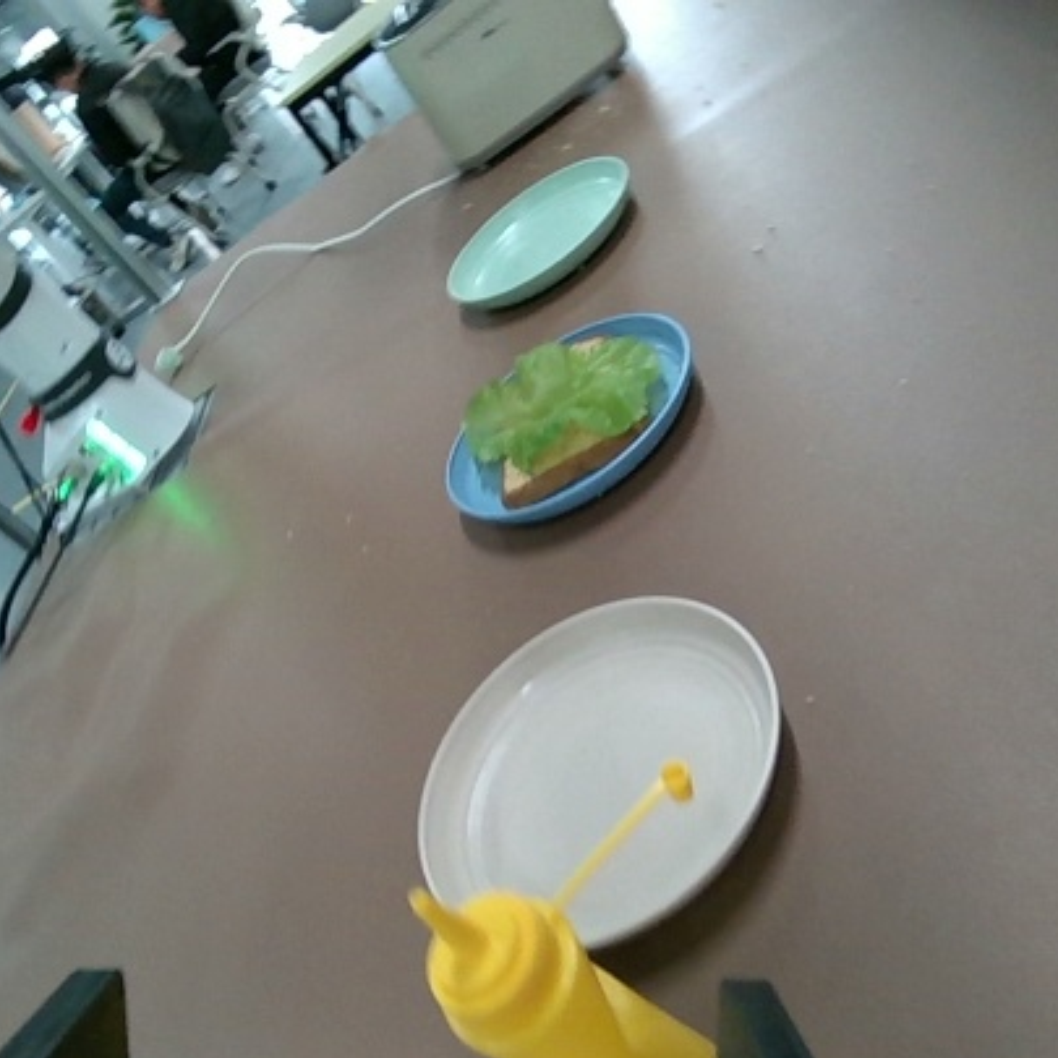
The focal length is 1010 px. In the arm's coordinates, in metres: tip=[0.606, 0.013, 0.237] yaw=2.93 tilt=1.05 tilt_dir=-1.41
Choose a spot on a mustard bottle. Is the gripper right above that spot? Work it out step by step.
Mustard bottle: at (576, 1027)
Spot straight below the gripper: below the image
Gap right in the image: about -0.042 m
Gap up in the image: about 0.058 m
Image right, in the arm's axes = (cos(yaw), sin(yaw)) = (cos(2.93), sin(2.93)) = (-0.978, 0.210)
Image up, in the arm's axes = (-sin(yaw), cos(yaw)) = (-0.210, -0.978)
Move = gap right * image right + gap up * image up = -0.042 * (-0.978, 0.210) + 0.058 * (-0.210, -0.978) = (0.029, -0.066) m
Target = tip + move = (0.606, 0.013) + (0.029, -0.066) = (0.635, -0.053) m
Distance to move = sqrt(0.029^2 + (-0.066)^2) = 0.072 m
Lined up (within 0.02 m)? 0.072 >= 0.02, so no
